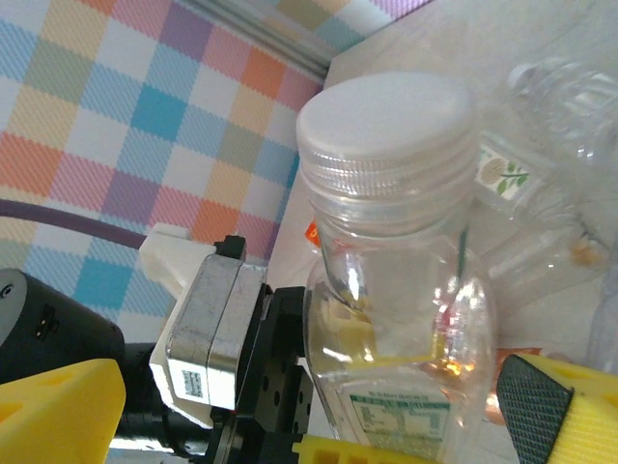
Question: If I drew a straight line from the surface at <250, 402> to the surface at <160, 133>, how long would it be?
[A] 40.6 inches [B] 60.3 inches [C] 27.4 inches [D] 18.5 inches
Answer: C

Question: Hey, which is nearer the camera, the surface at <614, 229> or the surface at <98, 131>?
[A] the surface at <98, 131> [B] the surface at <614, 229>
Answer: B

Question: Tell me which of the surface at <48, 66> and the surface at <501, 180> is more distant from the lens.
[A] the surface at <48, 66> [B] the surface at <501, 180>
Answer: A

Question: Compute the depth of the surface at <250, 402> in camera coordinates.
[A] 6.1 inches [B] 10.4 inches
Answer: A

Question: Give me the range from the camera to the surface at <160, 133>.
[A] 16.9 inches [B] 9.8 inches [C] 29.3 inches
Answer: C

